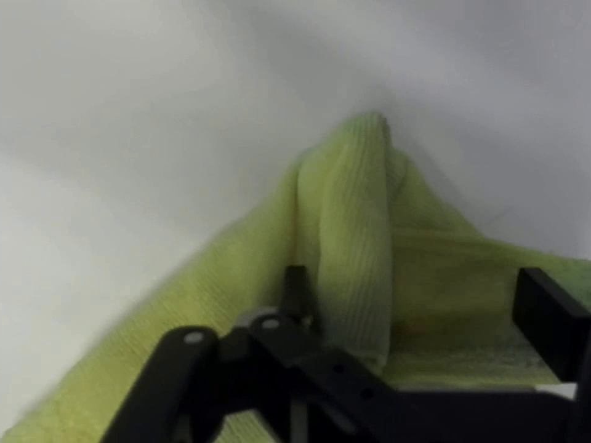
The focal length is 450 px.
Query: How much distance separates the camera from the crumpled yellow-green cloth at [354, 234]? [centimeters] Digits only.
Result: 14.4
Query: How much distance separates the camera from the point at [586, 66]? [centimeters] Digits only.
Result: 19.0
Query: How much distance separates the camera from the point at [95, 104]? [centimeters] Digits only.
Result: 17.9
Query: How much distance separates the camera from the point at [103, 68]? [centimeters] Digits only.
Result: 17.7
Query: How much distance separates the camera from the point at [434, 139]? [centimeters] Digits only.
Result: 19.1
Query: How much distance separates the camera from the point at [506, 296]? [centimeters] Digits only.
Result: 16.4
